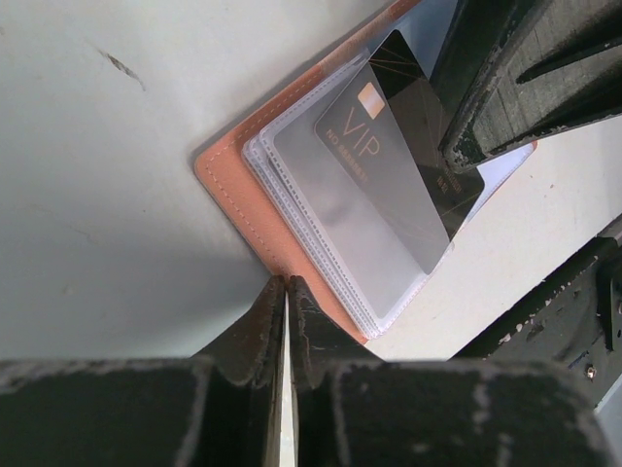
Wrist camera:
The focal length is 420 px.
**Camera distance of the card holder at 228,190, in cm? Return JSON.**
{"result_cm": 13.4}

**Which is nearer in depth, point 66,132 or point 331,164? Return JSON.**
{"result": "point 66,132"}

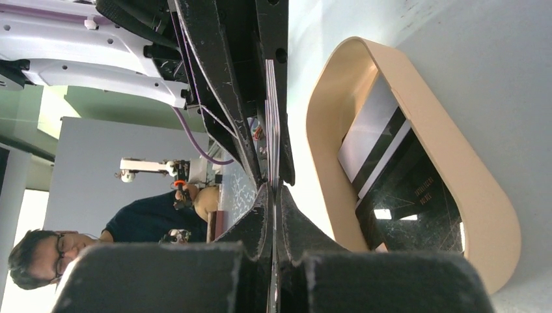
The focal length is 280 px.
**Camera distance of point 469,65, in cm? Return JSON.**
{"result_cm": 16.5}

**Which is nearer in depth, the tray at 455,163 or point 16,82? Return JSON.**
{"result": "tray at 455,163"}

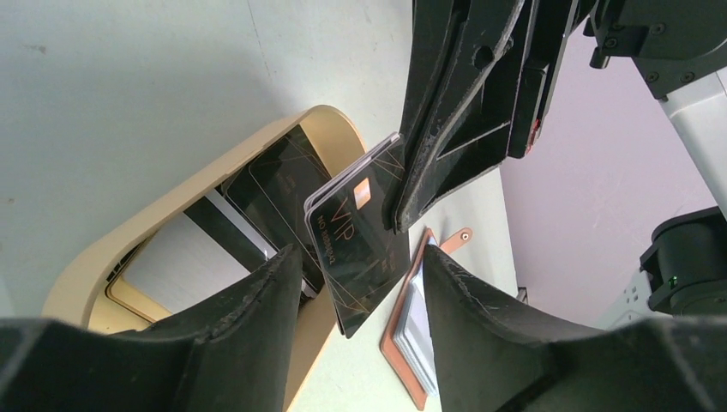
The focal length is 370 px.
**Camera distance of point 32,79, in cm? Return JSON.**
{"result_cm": 13.6}

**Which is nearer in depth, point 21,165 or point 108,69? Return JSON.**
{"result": "point 21,165"}

